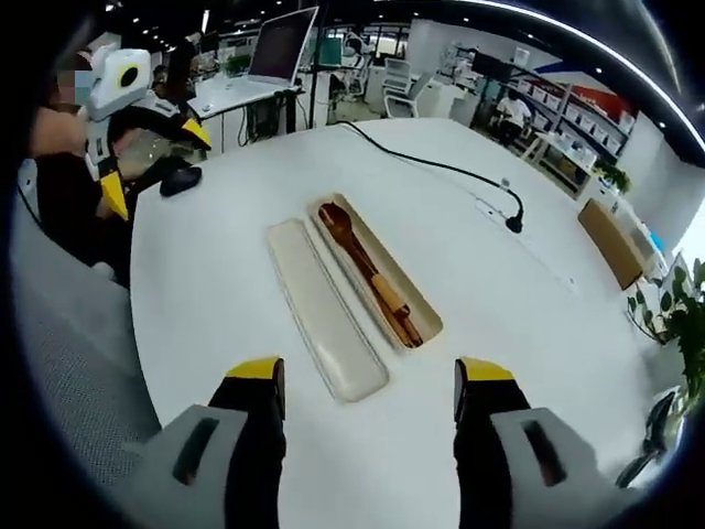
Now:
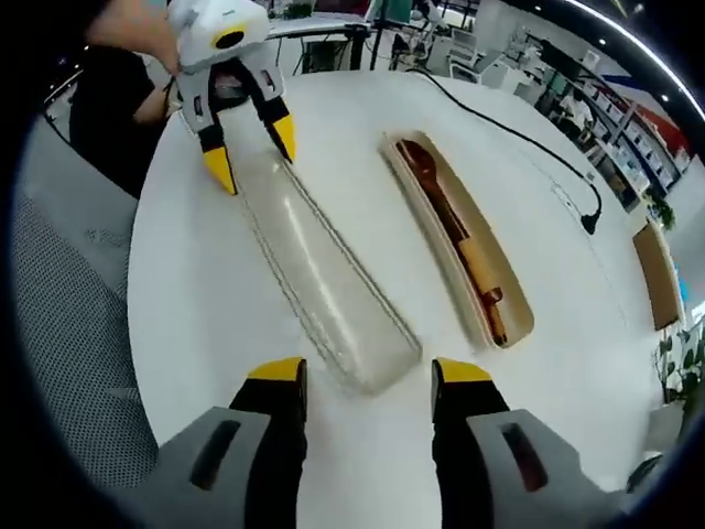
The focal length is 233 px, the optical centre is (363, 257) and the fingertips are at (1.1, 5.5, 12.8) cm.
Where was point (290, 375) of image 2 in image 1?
[267, 373]
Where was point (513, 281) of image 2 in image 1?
[419, 296]
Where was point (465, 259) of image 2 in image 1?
[376, 290]
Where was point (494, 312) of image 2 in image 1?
[407, 323]
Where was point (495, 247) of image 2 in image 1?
[401, 274]
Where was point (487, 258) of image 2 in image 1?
[396, 284]
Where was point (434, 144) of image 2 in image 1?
[349, 203]
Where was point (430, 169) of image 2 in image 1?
[345, 225]
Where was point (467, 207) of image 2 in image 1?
[378, 248]
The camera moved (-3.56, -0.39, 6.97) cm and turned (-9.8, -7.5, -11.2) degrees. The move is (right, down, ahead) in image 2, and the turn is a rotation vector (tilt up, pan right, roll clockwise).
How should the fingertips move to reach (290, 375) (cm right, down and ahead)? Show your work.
In image 1: (267, 373)
Lens distortion: too large to triangulate
Depth by eye ≈ 8.9 cm
Right of the camera ≈ -3.2 cm
Down from the camera ≈ 5.1 cm
Offset = (right, down, depth) - fingertips = (-3.2, 5.1, 8.9) - (1.1, 5.5, 12.8) = (-4.3, -0.4, -3.9) cm
Would the fingertips close on that exact spot? maybe
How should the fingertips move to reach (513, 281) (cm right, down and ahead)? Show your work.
In image 1: (419, 296)
Lens distortion: too large to triangulate
Depth by eye ≈ 15.3 cm
Right of the camera ≈ 11.6 cm
Down from the camera ≈ 1.8 cm
Offset = (right, down, depth) - fingertips = (11.6, 1.8, 15.3) - (1.1, 5.5, 12.8) = (10.5, -3.7, 2.5) cm
Would the fingertips close on that exact spot? no
